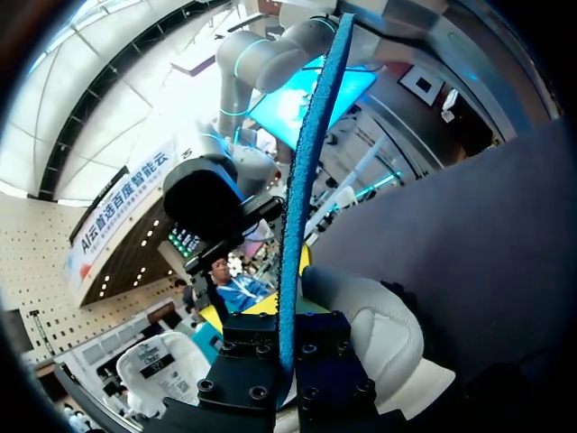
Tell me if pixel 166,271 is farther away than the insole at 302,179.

Yes.

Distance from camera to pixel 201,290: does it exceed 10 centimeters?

Yes.

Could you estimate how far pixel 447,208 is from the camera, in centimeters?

19.2

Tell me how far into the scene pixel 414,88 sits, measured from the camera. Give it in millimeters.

1028

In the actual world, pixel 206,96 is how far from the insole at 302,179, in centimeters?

578.2

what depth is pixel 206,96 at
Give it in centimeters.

413.5

